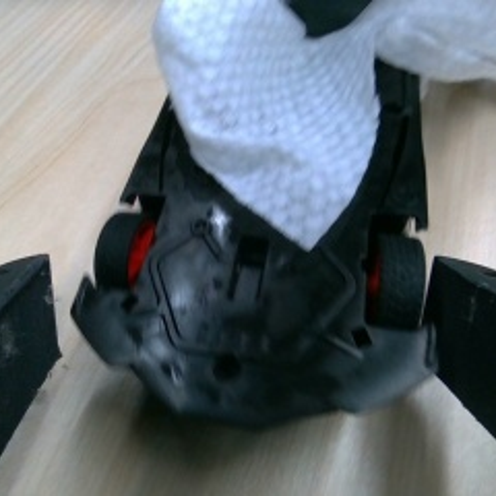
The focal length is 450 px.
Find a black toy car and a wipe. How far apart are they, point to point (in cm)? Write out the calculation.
Black toy car: at (267, 333), depth ≈ 8.7 cm
Wipe: at (269, 87), depth ≈ 10.2 cm
Offset across the image ≈ 5.3 cm
Depth offset = 10.2 − 8.7 = 1.5 cm
Straight-line distance = √(offset across the image² + depth offset²) = √(5.3² + 1.5²) = 5.5 cm
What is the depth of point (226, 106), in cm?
9.7
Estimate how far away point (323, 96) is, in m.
0.10
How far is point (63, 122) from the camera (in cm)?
16.9
